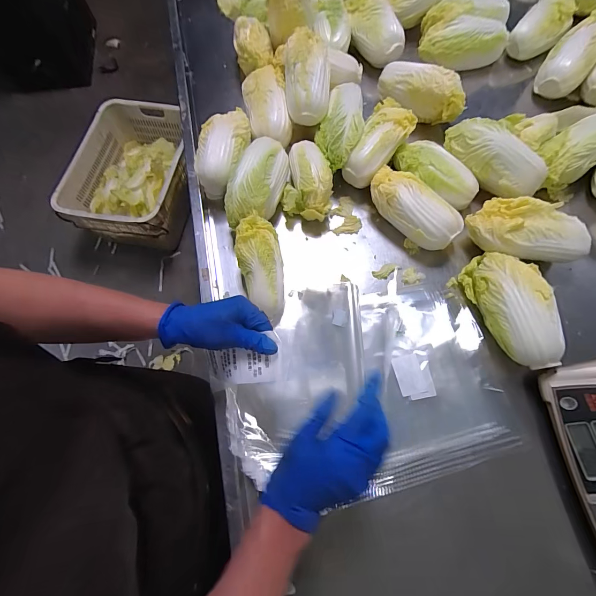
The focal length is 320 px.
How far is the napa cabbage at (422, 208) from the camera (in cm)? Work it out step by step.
Edge pixels: (374, 175), (452, 242)
True size ≈ 19.0 cm
Apparent size = √((452 − 374)² + (242 − 175)²) = 103 px
Depth = focal length × true size ÷ apparent size = 320 × 19.0 ÷ 103 = 59.0 cm
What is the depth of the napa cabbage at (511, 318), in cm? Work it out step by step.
Edge pixels: (482, 253), (557, 366)
True size ≈ 21.8 cm
Apparent size = √((557 − 482)² + (366 − 253)²) = 136 px
Depth = focal length × true size ÷ apparent size = 320 × 21.8 ÷ 136 = 51.3 cm
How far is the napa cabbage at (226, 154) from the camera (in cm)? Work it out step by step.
Edge pixels: (241, 109), (202, 188)
True size ≈ 17.1 cm
Apparent size = √((241 − 202)² + (188 − 109)²) = 88 px
Depth = focal length × true size ÷ apparent size = 320 × 17.1 ÷ 88 = 62.2 cm
